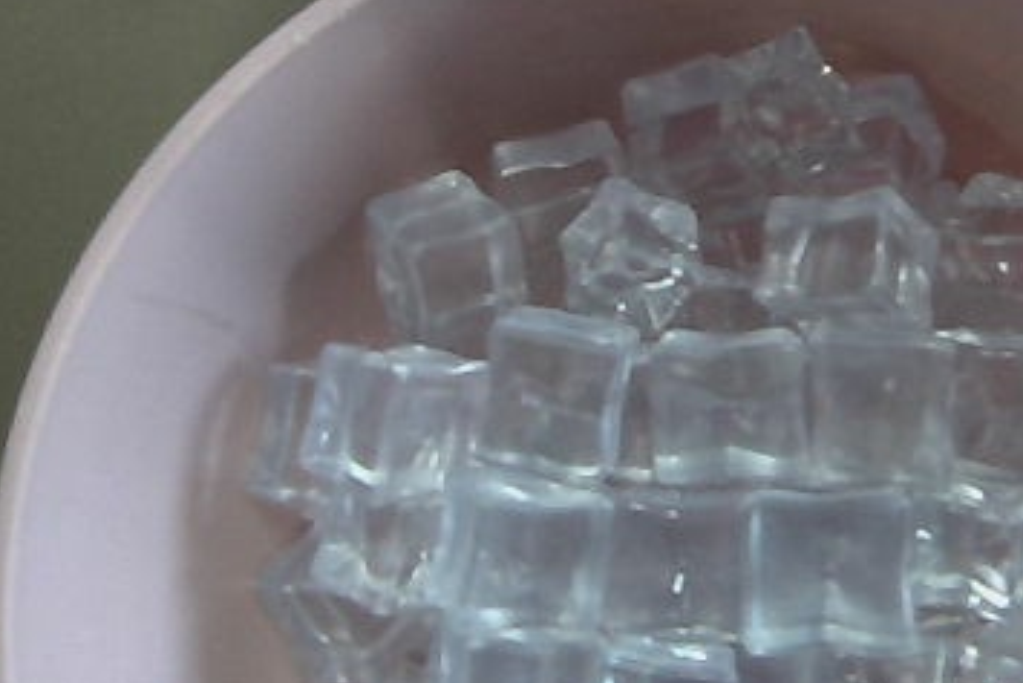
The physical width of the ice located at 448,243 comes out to 25 mm.
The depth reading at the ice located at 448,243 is 233 mm.
